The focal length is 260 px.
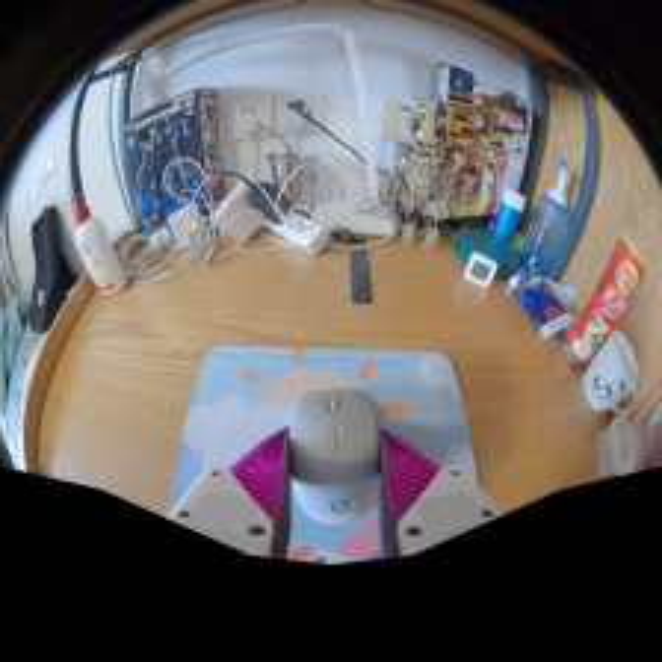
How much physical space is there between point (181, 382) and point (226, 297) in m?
0.129

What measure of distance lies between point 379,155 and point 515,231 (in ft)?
0.995

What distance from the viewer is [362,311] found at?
29.7 centimetres

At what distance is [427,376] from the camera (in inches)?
9.42

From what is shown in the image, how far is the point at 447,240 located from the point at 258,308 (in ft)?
1.159

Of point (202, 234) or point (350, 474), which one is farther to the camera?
point (202, 234)

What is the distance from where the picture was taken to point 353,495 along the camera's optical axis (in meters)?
0.125

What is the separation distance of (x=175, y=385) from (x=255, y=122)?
1.492ft

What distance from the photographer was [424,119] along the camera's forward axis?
0.264m

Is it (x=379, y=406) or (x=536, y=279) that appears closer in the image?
(x=379, y=406)

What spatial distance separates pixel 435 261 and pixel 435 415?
0.255 m

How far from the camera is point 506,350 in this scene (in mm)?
263

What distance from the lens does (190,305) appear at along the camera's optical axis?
0.992 ft

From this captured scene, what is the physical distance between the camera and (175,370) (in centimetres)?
23.9

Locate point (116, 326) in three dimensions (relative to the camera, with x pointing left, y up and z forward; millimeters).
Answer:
(314, 5, 278)

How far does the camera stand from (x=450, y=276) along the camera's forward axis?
1.150 ft

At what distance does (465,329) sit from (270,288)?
249 mm

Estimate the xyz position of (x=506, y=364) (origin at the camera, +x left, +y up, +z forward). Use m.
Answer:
(-0.204, -0.041, 0.249)

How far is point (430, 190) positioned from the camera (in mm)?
354

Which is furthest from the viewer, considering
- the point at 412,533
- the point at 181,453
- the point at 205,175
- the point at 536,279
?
the point at 205,175

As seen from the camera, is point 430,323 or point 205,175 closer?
point 430,323

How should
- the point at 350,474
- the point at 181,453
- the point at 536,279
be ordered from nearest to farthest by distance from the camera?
1. the point at 350,474
2. the point at 181,453
3. the point at 536,279

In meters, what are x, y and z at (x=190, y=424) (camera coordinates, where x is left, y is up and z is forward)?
(0.129, -0.086, 0.201)
